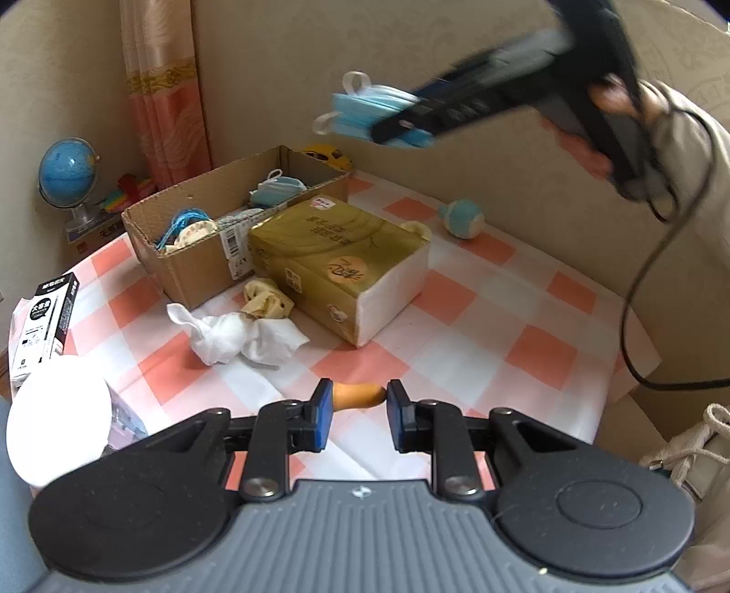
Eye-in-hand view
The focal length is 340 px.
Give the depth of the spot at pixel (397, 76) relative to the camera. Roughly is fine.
Measured from the camera, the spot at pixel (397, 76) is 39 cm away.
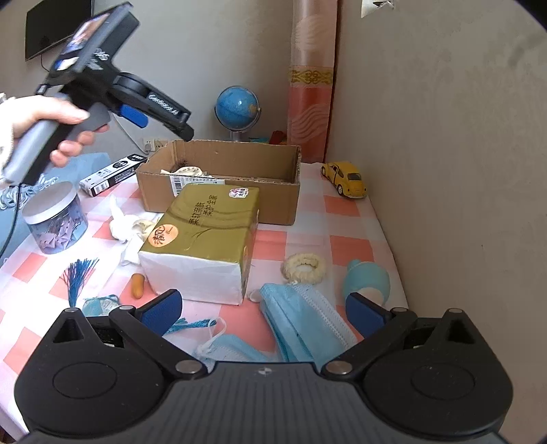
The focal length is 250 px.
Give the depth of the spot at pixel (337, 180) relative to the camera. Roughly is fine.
Measured from the camera, the spot at pixel (337, 180) is 43 cm away.
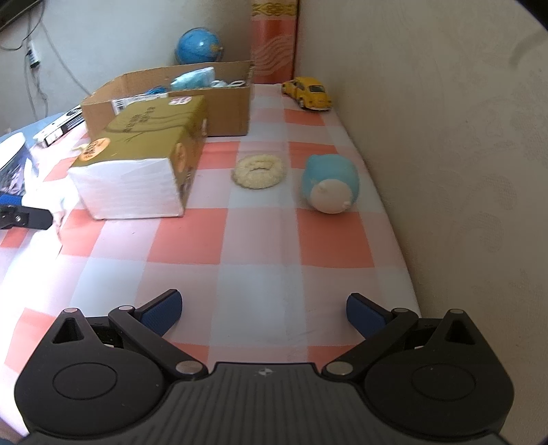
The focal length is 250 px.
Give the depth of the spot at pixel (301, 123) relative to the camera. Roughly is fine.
Measured from the camera, the spot at pixel (301, 123) is 32 cm away.
